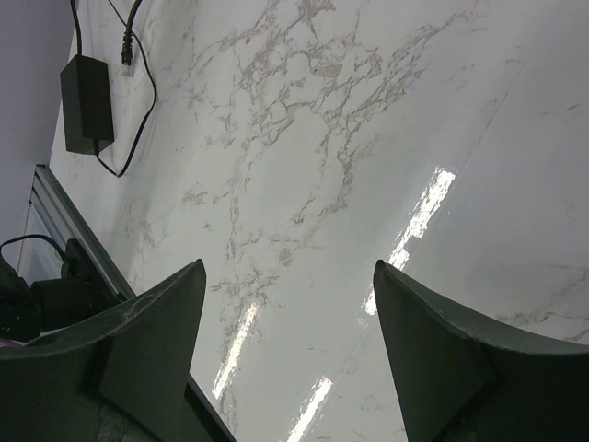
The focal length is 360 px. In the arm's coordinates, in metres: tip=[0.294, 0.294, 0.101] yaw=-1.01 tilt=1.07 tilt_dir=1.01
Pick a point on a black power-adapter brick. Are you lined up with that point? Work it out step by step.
Black power-adapter brick: pixel (85, 75)
Going straight down, the gripper lands at: (382, 260)
Gap right in the picture ≈ -0.361 m
Gap up in the picture ≈ 0.211 m
Picture right, in the arm's axes = (cos(yaw), sin(yaw)) = (cos(-1.01), sin(-1.01)) = (0.532, -0.847)
Picture up, in the arm's axes = (-sin(yaw), cos(yaw)) = (0.847, 0.532)
Move = gap right × picture right + gap up × picture up = -0.361 × (0.532, -0.847) + 0.211 × (0.847, 0.532) = (-0.013, 0.418) m
Goal = tip + move = (0.294, 0.294) + (-0.013, 0.418) = (0.281, 0.712) m
Length of the move = √((-0.013)² + 0.418²) = 0.418 m
Lined up (within 0.02 m)? 0.418 ≥ 0.02, so no
